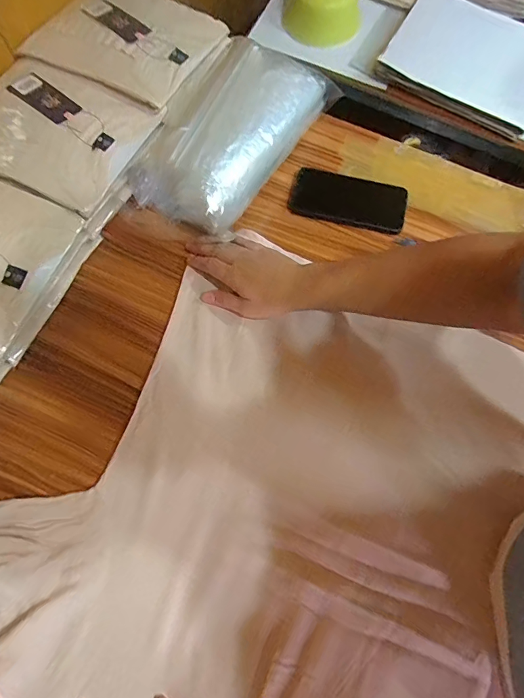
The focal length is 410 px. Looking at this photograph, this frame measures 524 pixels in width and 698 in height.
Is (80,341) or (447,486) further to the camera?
(80,341)

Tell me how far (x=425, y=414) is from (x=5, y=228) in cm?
57.2

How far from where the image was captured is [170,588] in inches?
18.03

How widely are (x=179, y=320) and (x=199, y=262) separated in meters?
0.084

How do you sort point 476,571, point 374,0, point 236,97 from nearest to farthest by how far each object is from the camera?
point 476,571, point 236,97, point 374,0

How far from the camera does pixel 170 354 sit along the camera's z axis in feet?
1.771

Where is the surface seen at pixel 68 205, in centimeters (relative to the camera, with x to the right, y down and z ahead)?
(-25.0, -18.5, 52.3)

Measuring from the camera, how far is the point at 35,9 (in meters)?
0.628

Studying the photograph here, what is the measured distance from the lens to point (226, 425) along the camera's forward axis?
50.8 cm

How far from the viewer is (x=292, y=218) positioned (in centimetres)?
59.9

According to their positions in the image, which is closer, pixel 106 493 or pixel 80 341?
pixel 106 493

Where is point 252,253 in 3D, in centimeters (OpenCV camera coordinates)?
(-1.3, -12.7, 53.9)

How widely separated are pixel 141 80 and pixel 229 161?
0.211 metres

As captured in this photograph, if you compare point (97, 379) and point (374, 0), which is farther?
point (374, 0)

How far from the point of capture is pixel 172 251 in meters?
0.580

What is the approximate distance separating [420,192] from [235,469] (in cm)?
48.3

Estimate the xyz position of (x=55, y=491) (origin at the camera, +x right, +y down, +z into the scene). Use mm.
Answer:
(-243, 168, 478)

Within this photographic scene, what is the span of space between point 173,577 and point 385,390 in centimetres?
33.4

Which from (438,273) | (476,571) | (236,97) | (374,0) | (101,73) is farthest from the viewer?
(374,0)

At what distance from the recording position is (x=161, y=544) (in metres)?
0.470

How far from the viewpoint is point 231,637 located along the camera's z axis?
0.442 m

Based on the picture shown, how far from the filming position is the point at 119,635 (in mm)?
442

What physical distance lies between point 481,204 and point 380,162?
0.164 meters
